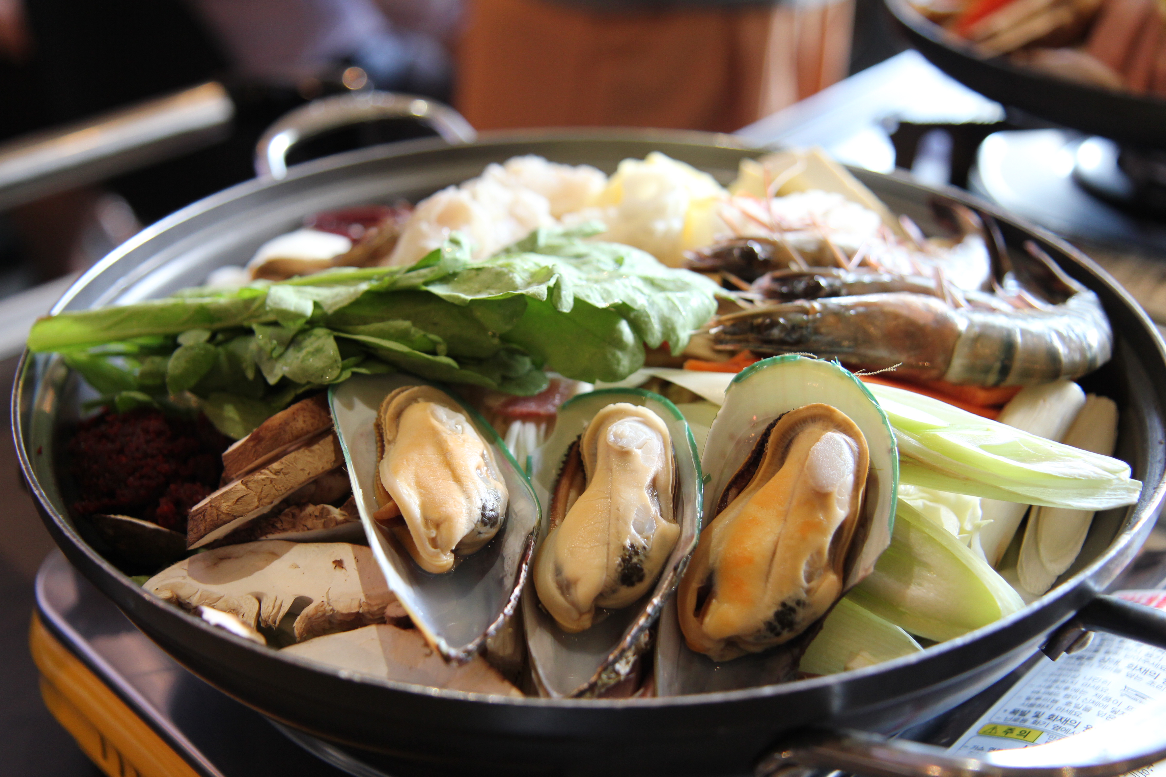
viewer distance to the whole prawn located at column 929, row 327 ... 30.1 cm
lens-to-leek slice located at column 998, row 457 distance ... 26.0 cm
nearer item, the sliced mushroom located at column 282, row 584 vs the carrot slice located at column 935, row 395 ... the sliced mushroom
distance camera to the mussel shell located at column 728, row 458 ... 25.9 cm
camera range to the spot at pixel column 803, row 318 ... 30.2 cm
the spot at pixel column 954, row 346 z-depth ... 29.9 cm
